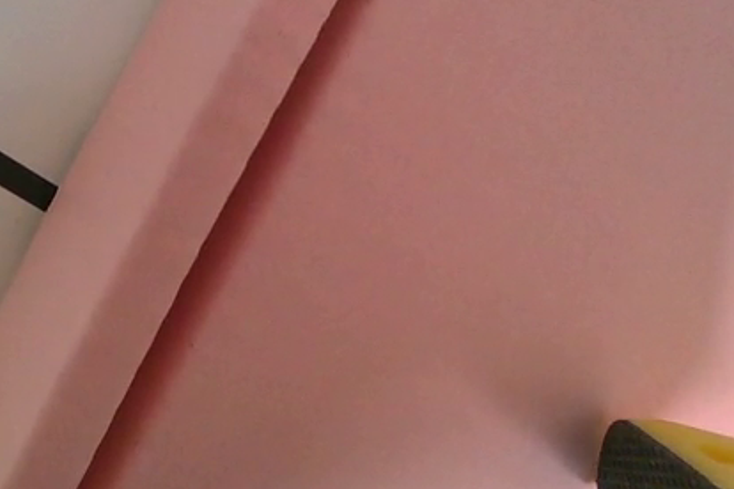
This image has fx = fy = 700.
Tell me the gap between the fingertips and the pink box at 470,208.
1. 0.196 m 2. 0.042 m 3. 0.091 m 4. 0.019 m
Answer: 2.
